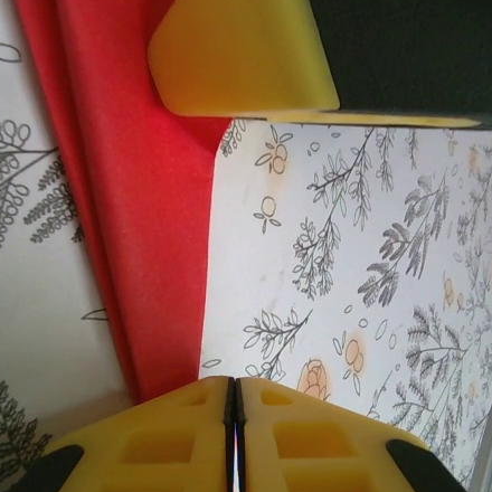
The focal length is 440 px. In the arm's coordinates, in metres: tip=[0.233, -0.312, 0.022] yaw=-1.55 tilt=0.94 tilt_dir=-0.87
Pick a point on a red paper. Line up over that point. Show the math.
Red paper: at (138, 160)
Spot straight below the gripper: (205, 388)
Error right in the picture: about -0.022 m
Error up in the picture: about 0.048 m
Picture right, in the arm's axes = (cos(yaw), sin(yaw)) = (cos(-1.55), sin(-1.55)) = (0.021, -1.000)
Picture up, in the arm's axes = (-sin(yaw), cos(yaw)) = (1.000, 0.021)
Move = error right * picture right + error up * picture up = -0.022 * (0.021, -1.000) + 0.048 * (1.000, 0.021) = (0.048, 0.023) m
Goal = tip + move = (0.233, -0.312) + (0.048, 0.023) = (0.281, -0.289) m
Length of the move = sqrt(0.048^2 + 0.023^2) = 0.053 m
Lined up before moving (within 0.02 m)? 0.053 >= 0.02, so no
